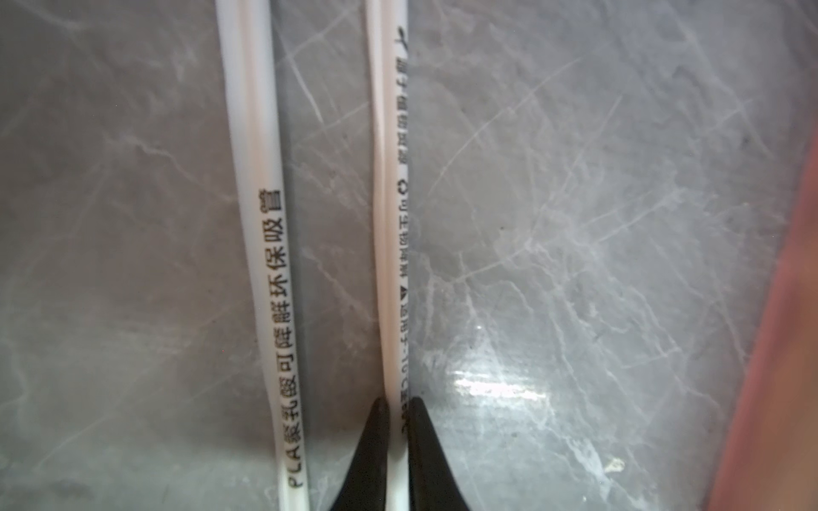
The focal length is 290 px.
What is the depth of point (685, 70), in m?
0.090
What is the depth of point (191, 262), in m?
0.087
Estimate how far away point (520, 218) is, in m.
0.093
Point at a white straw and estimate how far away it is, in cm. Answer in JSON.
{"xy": [245, 29], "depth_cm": 7.6}
